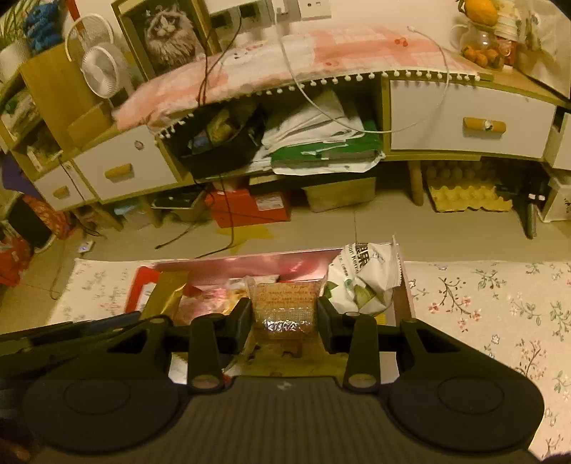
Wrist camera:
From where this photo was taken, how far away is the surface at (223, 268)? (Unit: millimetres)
about 253 mm
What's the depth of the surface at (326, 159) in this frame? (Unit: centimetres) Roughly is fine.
about 52 cm
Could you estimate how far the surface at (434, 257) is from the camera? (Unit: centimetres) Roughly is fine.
about 57 cm
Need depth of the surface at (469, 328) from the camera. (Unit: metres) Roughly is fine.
about 0.18 m
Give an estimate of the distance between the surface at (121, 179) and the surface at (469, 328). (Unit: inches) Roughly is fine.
about 34 in
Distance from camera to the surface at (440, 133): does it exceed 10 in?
yes
